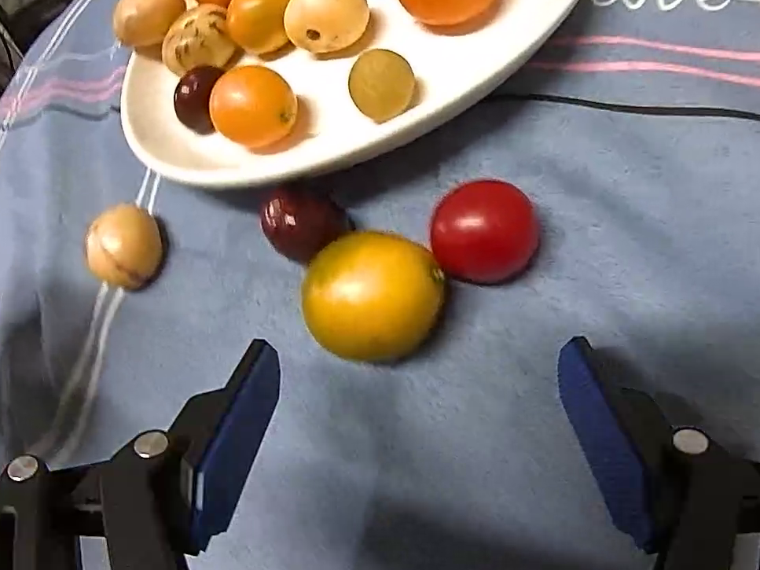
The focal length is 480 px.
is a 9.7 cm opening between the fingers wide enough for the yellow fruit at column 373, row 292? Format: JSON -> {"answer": true}
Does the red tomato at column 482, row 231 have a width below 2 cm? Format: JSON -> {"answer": false}
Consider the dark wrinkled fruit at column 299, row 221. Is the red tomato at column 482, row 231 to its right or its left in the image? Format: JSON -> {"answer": "right"}
